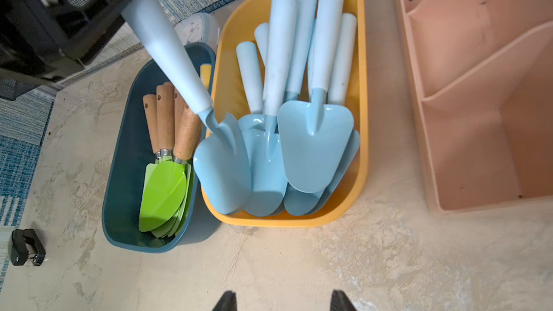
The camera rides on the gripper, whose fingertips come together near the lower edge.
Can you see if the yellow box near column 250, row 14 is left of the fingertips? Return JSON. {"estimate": true}
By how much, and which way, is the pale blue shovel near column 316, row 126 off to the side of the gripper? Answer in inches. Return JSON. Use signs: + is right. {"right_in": 1.3}
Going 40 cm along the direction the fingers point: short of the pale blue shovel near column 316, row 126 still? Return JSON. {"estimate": false}
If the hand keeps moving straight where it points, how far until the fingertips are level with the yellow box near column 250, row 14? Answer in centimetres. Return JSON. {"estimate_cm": 27.0}
